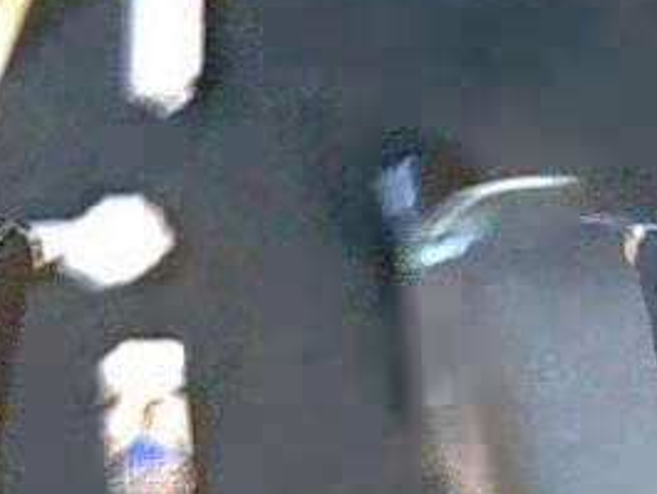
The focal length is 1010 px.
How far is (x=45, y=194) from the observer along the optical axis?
25.98 inches

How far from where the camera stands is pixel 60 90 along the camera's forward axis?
2.114ft

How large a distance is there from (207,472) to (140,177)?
0.684ft

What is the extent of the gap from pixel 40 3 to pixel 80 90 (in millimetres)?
62

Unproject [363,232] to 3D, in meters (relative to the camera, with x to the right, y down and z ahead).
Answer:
(0.022, -0.012, 0.662)

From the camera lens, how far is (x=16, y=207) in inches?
26.06

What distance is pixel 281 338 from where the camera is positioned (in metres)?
0.68

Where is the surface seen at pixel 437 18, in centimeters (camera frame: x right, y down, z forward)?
(7.0, -14.8, 63.5)

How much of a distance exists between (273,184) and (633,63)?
0.24 metres

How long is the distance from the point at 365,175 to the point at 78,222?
0.19 metres

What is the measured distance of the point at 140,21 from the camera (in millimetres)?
630

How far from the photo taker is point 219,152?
0.65m

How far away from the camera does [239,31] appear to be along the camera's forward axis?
63.5 cm

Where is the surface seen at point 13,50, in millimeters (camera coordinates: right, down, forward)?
(-208, -129, 639)

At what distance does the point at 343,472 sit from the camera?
0.70 m

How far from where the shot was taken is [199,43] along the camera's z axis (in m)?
0.64

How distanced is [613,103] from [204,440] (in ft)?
1.16

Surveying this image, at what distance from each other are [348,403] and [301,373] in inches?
1.46
